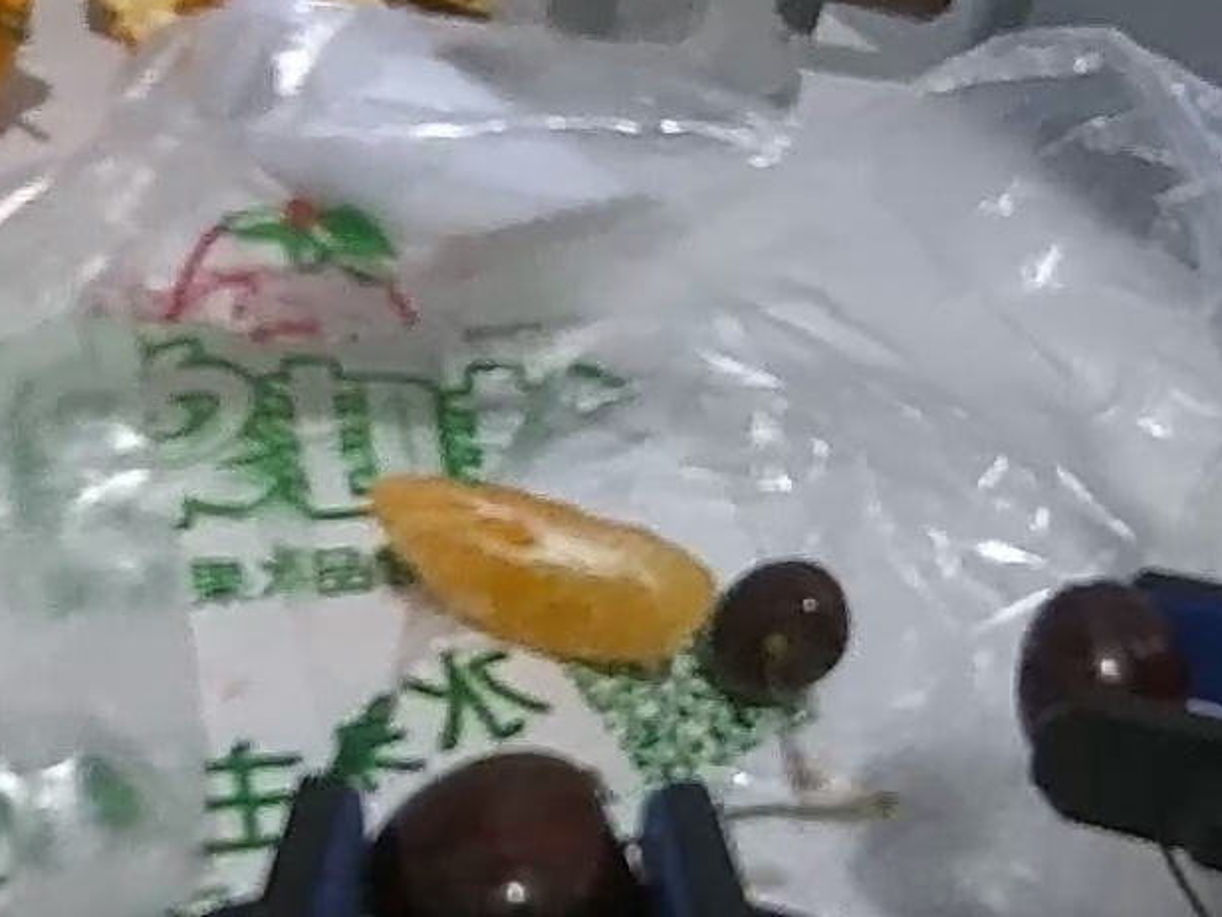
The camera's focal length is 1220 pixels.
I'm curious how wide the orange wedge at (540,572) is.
1.0 in
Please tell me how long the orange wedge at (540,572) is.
2.3 in
